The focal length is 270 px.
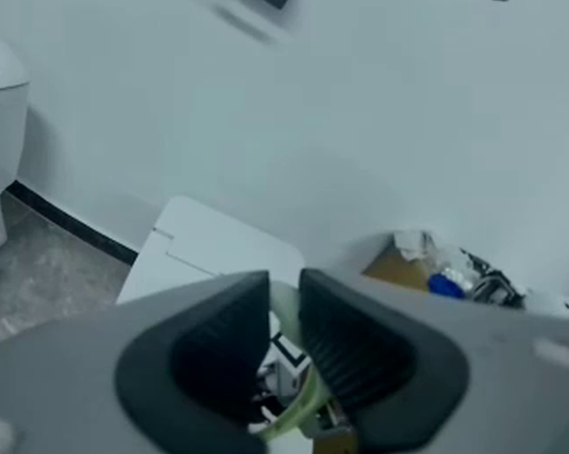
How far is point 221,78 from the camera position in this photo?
0.577m

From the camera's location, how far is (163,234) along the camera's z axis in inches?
22.37

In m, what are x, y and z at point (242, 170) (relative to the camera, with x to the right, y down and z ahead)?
(-0.120, -0.159, 0.748)

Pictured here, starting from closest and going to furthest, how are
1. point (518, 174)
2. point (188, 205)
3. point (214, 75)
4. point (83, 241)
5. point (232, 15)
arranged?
point (232, 15), point (214, 75), point (188, 205), point (518, 174), point (83, 241)

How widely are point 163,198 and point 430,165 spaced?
0.845 metres

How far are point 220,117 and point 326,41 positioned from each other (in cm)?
34.0

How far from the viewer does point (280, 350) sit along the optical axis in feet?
1.162

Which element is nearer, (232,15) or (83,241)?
(232,15)

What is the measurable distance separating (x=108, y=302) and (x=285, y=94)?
0.926 metres

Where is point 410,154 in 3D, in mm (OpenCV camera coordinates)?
(378, -198, 726)

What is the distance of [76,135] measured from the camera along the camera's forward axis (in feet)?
2.158

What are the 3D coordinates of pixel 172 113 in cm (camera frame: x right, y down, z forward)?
(-30.7, -29.0, 63.2)

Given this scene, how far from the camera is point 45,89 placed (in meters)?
0.558

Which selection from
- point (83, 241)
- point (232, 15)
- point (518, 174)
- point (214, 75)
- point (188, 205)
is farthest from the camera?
point (83, 241)

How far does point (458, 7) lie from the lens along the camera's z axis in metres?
0.453

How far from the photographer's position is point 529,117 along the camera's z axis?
64.8cm

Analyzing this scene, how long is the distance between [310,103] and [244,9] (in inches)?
11.38

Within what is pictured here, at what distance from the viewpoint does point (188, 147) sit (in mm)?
697

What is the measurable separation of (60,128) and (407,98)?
1043mm

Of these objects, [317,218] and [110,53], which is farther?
[317,218]

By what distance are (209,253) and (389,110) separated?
58.7 centimetres

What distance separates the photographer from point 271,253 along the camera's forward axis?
72.7 cm
